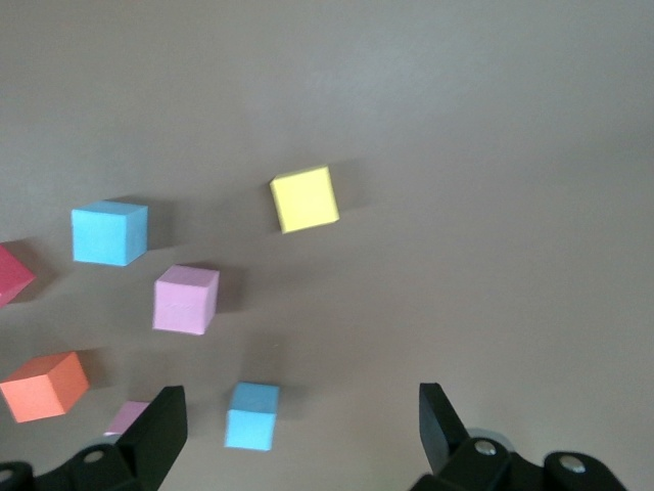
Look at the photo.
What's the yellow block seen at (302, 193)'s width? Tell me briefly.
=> Maybe 64 mm.
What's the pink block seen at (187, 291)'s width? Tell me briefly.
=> Maybe 74 mm.
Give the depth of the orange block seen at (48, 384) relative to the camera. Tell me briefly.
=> I'd estimate 489 mm.
